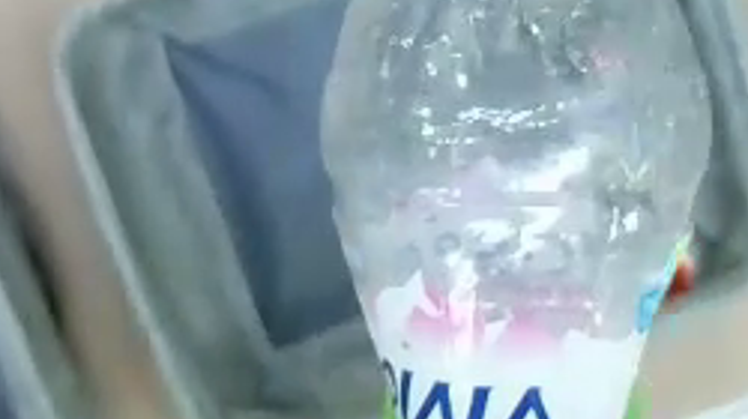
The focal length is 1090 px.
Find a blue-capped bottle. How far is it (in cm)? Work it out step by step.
Location: (513, 100)
Opposite edges: (327, 154), (707, 154)
Span in pixels = 707 - 327 = 380 px
Physical span ~ 4.1 cm
Distance from the camera = focal length * physical span / span in pixels = 1090 * 4.1 / 380 = 11.8 cm
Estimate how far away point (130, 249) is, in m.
0.436
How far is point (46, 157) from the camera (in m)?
0.504
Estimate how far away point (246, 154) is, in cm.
51.1
